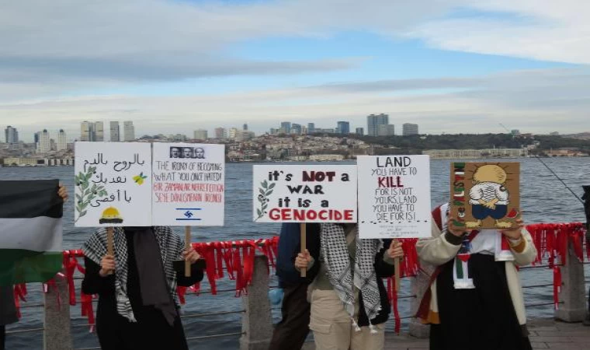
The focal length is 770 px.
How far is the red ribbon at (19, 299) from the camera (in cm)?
772.7
